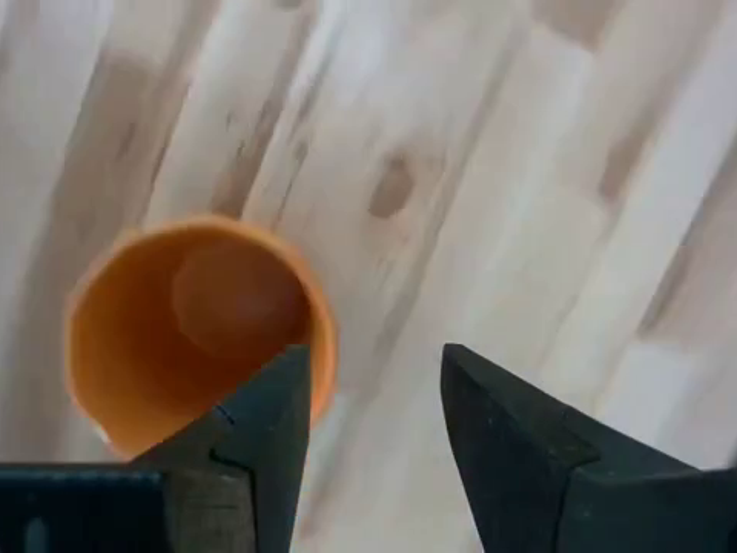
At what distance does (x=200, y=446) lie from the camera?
6.1 cm

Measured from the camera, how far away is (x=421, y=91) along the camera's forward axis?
9.68 inches

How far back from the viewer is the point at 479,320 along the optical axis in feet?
0.883

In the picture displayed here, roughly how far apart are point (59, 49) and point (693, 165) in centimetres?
32.1

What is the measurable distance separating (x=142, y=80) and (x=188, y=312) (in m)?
0.114

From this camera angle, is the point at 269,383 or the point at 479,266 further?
the point at 479,266

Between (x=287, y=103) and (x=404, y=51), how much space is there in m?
0.062

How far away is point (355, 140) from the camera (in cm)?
24.6

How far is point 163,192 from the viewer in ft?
0.783

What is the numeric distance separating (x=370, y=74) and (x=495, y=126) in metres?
0.067

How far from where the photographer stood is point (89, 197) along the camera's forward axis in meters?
0.235

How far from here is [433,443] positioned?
0.278 m

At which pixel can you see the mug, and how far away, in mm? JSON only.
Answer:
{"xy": [200, 335], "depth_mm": 251}

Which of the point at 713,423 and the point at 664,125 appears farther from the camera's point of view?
the point at 713,423

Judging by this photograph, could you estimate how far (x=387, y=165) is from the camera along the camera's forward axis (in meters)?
0.250

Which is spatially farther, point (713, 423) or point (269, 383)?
point (713, 423)

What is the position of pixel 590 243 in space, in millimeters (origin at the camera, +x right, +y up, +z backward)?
(117, 17, -269)

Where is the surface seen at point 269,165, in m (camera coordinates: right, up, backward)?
(-0.049, 0.055, -0.243)
